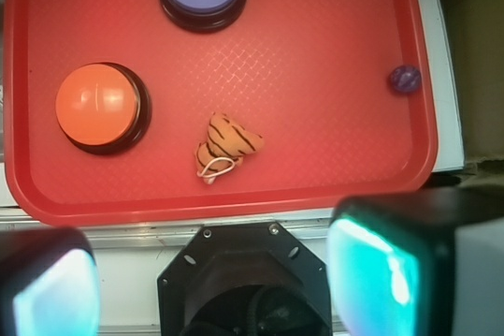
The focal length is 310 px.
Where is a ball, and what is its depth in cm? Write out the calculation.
Pixel: (404, 79)
Opposite edges: (388, 80), (421, 80)
Size in pixels = 421 − 388 = 33 px
Real size ≈ 3.3 cm
Depth = focal length × real size ÷ size in pixels = 310 × 3.3 ÷ 33 = 31.0 cm
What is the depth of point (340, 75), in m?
0.337
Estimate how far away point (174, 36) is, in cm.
33.8
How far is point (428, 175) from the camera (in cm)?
31.4
